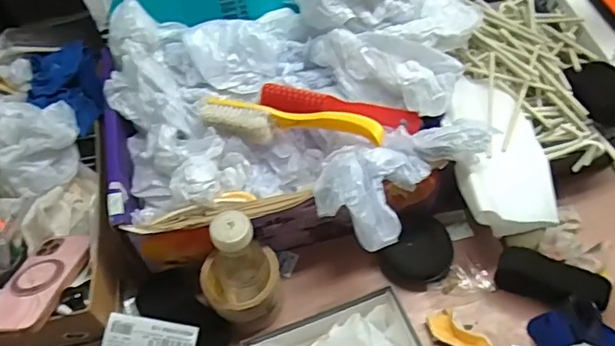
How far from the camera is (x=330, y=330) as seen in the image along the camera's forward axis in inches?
23.25

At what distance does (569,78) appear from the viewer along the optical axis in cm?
72.3

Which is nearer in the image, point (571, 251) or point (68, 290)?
point (68, 290)

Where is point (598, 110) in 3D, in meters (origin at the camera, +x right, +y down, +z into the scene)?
(0.375, -0.080, 0.695)

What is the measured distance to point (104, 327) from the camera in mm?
605

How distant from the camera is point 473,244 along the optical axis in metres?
0.70

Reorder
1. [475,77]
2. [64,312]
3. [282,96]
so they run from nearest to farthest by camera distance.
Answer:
[64,312], [282,96], [475,77]

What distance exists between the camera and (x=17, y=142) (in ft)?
2.16

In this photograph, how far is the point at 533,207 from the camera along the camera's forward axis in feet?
2.14

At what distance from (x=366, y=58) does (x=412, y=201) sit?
0.19 m

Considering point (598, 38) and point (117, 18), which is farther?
point (598, 38)

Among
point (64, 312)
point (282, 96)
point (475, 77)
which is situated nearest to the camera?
point (64, 312)

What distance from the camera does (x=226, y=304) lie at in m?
0.61

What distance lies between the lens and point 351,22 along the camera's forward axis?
69.5cm

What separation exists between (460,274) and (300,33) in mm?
372

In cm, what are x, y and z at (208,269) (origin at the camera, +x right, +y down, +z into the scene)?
(-11.3, 10.9, 61.4)

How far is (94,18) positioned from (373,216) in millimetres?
446

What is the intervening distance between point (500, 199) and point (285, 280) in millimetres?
287

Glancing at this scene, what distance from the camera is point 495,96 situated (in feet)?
2.34

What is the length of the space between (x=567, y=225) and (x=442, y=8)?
1.076ft

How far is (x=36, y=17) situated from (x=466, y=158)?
0.69 m

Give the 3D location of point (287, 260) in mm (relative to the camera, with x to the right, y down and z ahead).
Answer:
(-27, 116, 713)
